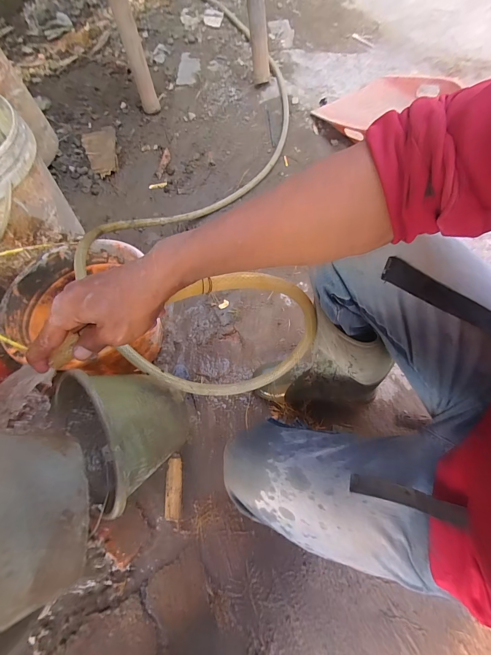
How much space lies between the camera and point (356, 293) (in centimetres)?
35.9

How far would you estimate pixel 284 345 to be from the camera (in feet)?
2.518

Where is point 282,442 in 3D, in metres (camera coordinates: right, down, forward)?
(0.059, 0.186, 0.488)

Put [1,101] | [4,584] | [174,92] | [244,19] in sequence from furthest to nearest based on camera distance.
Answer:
[244,19] > [174,92] > [1,101] > [4,584]

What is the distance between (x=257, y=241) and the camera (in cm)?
26.6

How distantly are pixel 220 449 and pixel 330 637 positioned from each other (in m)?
0.378

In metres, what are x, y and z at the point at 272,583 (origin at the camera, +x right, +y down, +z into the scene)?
(0.051, 0.488, 0.580)

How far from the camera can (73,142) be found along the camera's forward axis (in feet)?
3.453

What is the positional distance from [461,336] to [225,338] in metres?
0.521

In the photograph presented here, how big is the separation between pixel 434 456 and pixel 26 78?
1766 millimetres

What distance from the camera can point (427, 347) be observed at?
35.5 centimetres

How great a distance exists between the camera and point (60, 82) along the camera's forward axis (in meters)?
1.194

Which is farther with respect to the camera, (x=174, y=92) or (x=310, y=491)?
(x=174, y=92)

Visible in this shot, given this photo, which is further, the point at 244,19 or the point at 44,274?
the point at 244,19

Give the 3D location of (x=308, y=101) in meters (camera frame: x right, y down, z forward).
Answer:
(0.238, -0.858, 1.152)

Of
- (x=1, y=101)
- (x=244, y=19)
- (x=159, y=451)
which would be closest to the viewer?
(x=159, y=451)

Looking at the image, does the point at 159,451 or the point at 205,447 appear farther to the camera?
the point at 205,447

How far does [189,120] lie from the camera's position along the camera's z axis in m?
1.112

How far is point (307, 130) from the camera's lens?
3.598 ft

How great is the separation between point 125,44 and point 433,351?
1265 mm

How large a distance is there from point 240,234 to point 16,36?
6.111 feet

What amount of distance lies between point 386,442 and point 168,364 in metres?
0.505

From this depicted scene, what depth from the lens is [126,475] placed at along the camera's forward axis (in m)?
0.478
